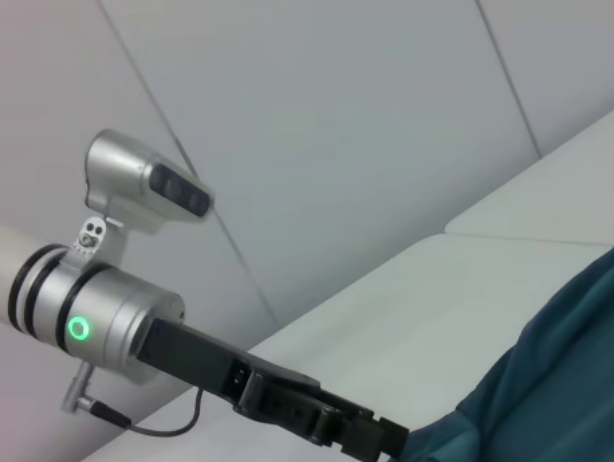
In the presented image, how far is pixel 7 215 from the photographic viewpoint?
82.8 centimetres

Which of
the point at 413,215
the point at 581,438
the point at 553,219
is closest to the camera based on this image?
the point at 581,438

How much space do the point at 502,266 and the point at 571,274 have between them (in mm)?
99

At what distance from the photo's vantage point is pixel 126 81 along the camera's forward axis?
0.856 metres

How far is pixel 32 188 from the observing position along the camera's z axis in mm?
835

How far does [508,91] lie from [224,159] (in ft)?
1.222

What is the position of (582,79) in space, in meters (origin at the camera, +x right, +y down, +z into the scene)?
(0.355, -0.194, 1.047)

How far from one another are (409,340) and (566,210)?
0.232m

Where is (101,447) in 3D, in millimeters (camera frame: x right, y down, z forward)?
(-218, 230, 870)

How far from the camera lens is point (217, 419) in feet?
2.523

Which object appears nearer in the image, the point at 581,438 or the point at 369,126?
the point at 581,438

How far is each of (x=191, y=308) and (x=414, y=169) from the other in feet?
1.029

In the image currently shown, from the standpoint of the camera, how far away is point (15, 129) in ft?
2.704

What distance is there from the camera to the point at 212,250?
0.904m

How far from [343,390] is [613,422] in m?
0.267

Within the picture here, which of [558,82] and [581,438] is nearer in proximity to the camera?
[581,438]

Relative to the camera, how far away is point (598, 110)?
1.061 meters

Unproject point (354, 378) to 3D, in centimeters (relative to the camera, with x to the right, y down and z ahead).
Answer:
(4.1, 12.7, 69.5)

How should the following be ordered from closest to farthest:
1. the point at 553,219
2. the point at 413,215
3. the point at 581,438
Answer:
the point at 581,438, the point at 553,219, the point at 413,215

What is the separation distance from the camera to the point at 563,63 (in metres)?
1.035

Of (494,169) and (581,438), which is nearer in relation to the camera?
(581,438)

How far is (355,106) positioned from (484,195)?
208 mm

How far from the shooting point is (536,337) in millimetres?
570
